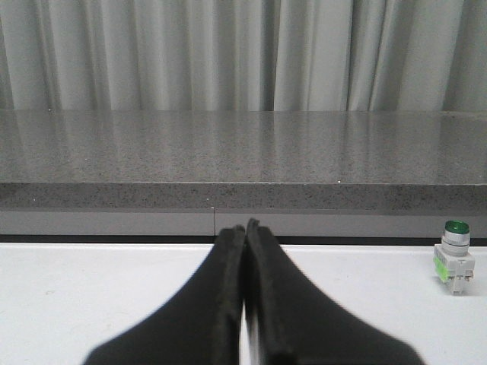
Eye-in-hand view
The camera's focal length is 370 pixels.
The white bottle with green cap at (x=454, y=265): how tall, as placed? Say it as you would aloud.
eight centimetres
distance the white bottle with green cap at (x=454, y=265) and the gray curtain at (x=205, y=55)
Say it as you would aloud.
eighty-seven centimetres
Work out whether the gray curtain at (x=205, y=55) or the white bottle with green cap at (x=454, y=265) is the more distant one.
the gray curtain
